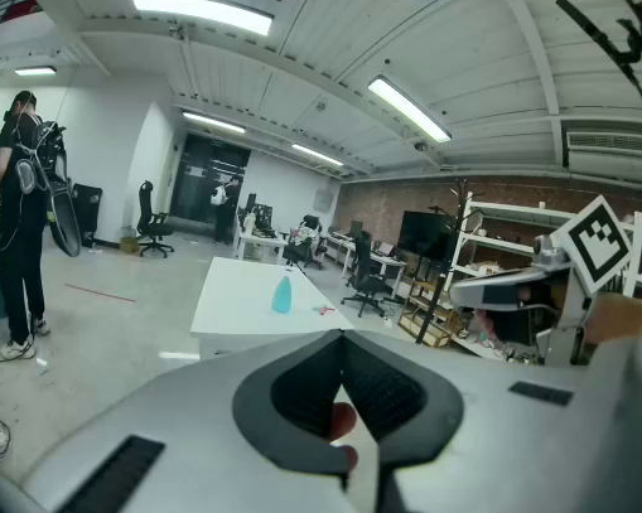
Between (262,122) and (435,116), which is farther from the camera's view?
(262,122)

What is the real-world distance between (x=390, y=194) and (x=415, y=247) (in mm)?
1861

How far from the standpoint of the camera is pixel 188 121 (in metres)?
3.543

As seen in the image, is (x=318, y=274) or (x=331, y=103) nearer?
(x=331, y=103)

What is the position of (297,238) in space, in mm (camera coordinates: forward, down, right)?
(3327, -307, -424)

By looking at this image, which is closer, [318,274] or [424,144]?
[424,144]

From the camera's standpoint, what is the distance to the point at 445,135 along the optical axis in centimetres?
174.4

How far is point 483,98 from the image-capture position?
1249mm

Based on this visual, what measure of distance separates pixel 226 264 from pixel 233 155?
511.2cm

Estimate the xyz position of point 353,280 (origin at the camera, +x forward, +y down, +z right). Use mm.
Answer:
(2805, 362, 484)

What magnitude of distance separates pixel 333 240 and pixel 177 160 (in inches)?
190.20

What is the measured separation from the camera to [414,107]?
1.477 metres

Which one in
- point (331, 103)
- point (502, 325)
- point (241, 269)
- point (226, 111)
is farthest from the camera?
point (226, 111)

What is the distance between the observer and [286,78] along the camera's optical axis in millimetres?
1991

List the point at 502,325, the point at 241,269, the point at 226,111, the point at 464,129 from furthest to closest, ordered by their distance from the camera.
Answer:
the point at 226,111 > the point at 464,129 > the point at 241,269 > the point at 502,325

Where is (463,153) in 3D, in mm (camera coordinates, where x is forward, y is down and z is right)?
(2548, -1810, 2528)

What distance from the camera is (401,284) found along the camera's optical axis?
358.4 centimetres

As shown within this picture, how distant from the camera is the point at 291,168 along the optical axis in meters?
5.372

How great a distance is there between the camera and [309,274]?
4.127m

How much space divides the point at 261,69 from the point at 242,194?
3742 mm

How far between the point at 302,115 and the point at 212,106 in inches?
75.35

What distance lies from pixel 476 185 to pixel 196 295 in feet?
14.772

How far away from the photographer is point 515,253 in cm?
187.3
